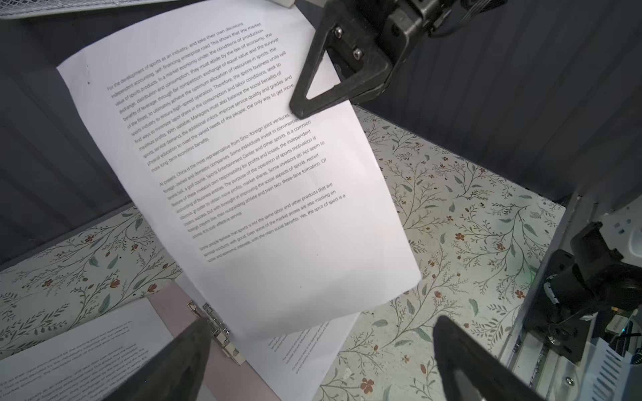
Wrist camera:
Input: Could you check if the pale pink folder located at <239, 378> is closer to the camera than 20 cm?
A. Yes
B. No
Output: B
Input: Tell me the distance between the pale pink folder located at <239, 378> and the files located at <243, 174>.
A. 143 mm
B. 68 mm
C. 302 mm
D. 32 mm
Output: C
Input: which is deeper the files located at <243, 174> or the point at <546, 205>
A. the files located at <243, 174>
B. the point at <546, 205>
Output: B
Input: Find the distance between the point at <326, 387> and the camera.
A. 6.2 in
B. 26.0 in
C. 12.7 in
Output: C
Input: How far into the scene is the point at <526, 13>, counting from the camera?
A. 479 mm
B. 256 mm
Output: A
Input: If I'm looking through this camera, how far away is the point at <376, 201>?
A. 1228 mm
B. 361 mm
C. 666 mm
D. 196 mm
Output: D
